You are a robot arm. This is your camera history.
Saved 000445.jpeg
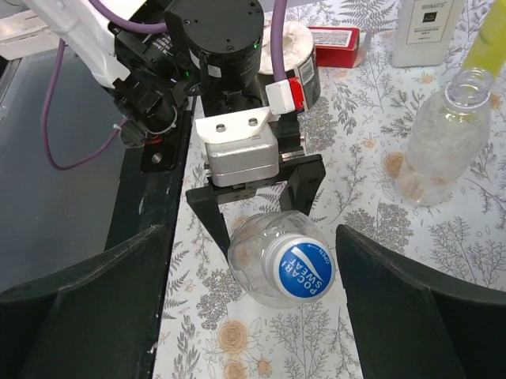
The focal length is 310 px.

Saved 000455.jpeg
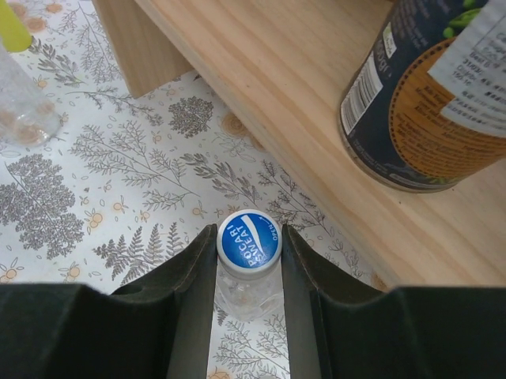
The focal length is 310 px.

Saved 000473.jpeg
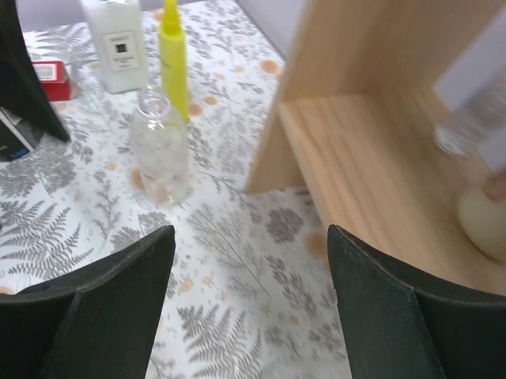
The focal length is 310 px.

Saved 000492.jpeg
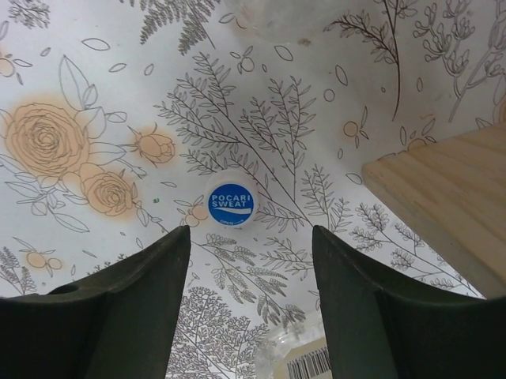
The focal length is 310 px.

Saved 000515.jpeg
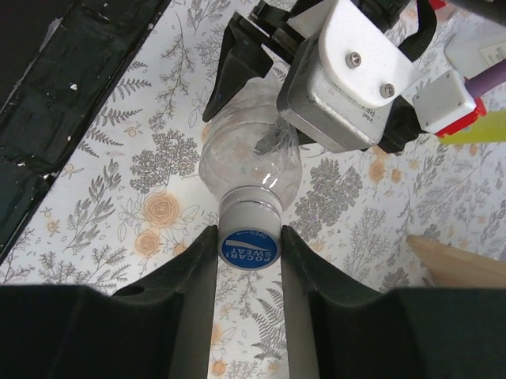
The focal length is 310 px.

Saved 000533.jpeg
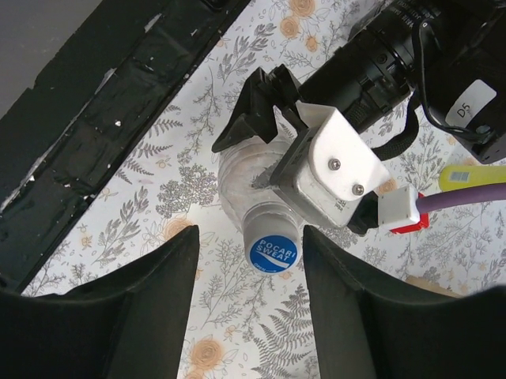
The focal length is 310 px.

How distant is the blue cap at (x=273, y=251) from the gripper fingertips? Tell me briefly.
0.019 m away.
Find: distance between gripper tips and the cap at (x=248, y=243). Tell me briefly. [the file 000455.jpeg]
0.022 m.
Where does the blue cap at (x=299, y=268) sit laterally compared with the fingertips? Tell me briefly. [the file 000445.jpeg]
Something like 0.022 m right.
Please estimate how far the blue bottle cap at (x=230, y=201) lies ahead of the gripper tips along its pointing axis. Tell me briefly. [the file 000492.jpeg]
0.021 m from the fingertips.
